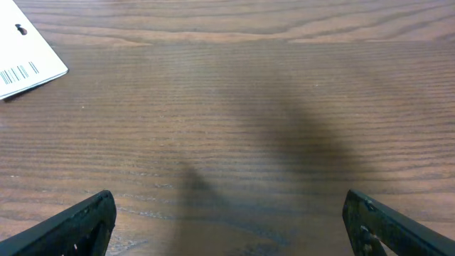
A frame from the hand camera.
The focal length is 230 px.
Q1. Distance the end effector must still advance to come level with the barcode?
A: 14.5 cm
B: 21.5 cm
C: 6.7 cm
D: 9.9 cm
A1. A

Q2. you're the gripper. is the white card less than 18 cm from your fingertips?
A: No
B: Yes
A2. A

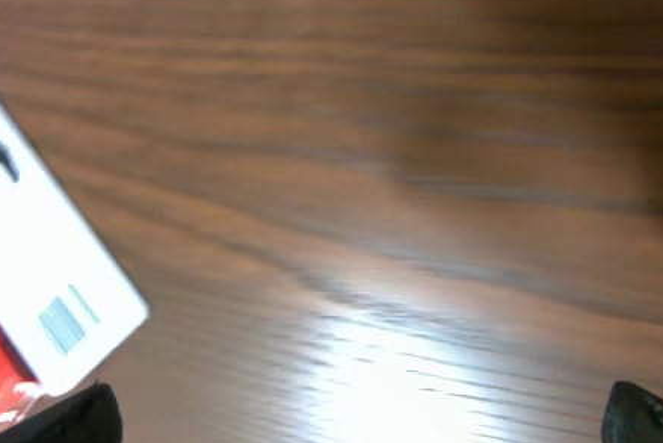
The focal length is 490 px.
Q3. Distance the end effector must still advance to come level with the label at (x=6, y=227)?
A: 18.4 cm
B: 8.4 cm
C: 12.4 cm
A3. C

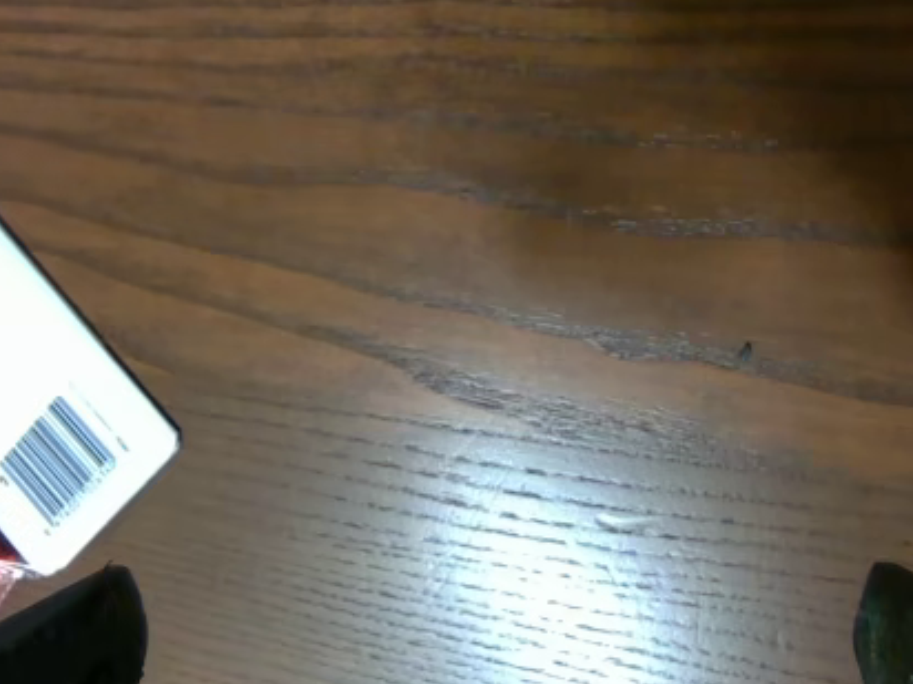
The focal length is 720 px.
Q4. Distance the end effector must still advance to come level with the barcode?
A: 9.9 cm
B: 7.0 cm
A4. A

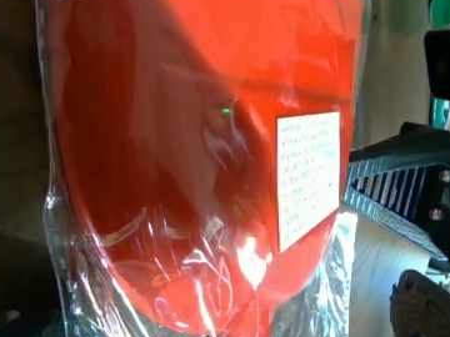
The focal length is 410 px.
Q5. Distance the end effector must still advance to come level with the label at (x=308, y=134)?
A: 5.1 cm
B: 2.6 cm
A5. A

